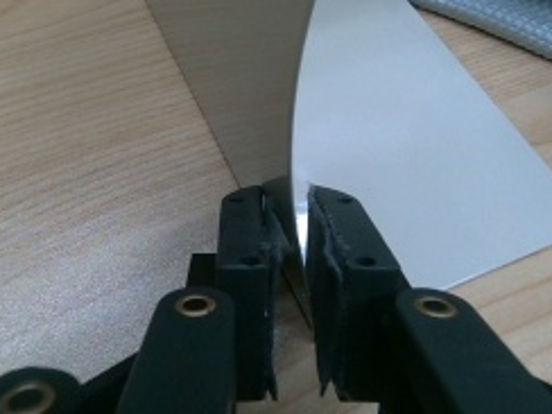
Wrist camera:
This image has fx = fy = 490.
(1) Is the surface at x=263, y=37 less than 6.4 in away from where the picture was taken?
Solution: yep
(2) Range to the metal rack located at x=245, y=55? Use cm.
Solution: 8.7 cm
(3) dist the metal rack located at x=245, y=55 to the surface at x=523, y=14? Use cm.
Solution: 13.1 cm
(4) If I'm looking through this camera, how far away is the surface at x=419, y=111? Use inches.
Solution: 5.8 in
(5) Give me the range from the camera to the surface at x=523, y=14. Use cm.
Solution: 17.4 cm
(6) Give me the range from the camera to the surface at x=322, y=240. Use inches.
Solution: 3.3 in
